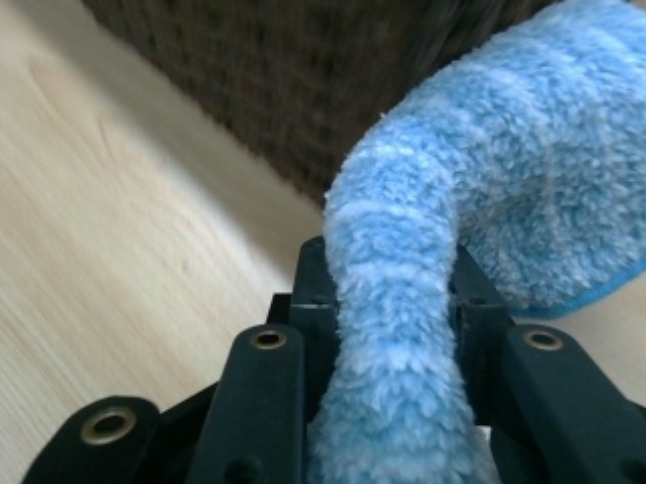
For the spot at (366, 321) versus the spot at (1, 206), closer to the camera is the spot at (366, 321).
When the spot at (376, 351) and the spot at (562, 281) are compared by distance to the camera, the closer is the spot at (376, 351).
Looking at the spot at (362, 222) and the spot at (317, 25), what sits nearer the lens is the spot at (362, 222).
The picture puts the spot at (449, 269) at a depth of 8.2 cm.
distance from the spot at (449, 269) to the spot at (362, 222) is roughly 1.9 cm
